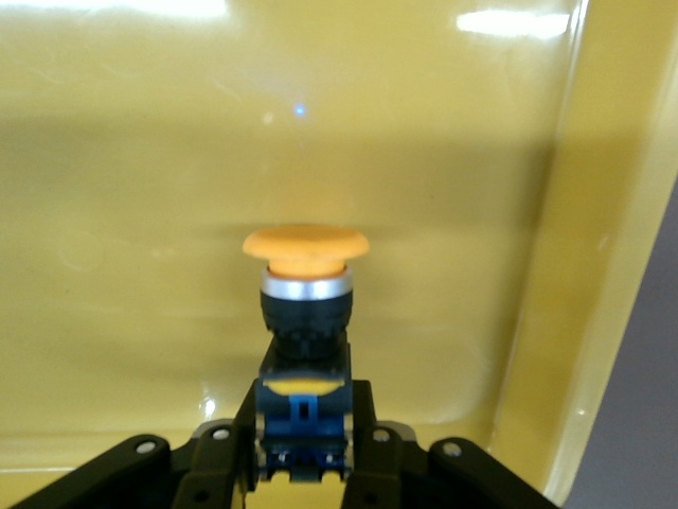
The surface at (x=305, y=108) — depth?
From the viewpoint of this photo, the surface at (x=305, y=108) is 13.7 centimetres away.
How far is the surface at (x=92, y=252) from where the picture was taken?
The distance between the lens and the surface at (x=92, y=252) is 15.1 centimetres.
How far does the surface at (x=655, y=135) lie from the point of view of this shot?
The camera sees the surface at (x=655, y=135) at a depth of 12.2 centimetres.
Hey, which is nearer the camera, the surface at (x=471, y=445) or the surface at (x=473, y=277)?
Between the surface at (x=471, y=445) and the surface at (x=473, y=277), the one that comes first in depth is the surface at (x=471, y=445).
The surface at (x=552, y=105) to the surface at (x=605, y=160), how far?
The surface at (x=552, y=105) and the surface at (x=605, y=160) are 2.6 centimetres apart.
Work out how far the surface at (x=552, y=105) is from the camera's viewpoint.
The surface at (x=552, y=105) has a depth from the camera of 14.1 centimetres.
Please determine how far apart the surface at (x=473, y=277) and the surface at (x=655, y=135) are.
Going straight from the surface at (x=473, y=277) to the surface at (x=655, y=135) covers 7.4 centimetres.
